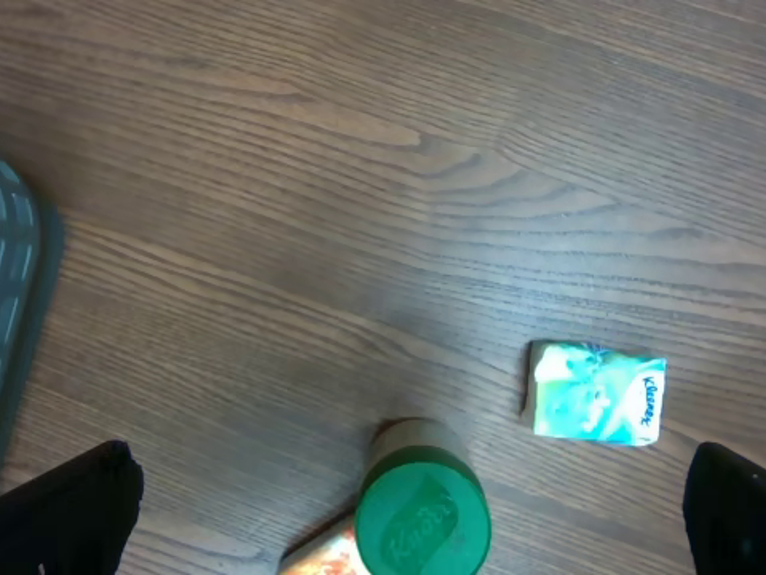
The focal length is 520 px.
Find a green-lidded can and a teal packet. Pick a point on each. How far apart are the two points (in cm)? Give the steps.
Green-lidded can: at (423, 521), depth ≈ 23.9 cm
Teal packet: at (597, 388), depth ≈ 29.4 cm
Offset in the image plane ≈ 11.4 cm
Depth offset = 29.4 - 23.9 = 5.5 cm
Straight-line distance = sqrt(offset in the image plane^2 + depth offset^2) = sqrt(11.4^2 + 5.5^2) = 12.7 cm
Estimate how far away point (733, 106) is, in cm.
32.1
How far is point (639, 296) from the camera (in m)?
0.322
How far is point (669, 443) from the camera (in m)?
0.320
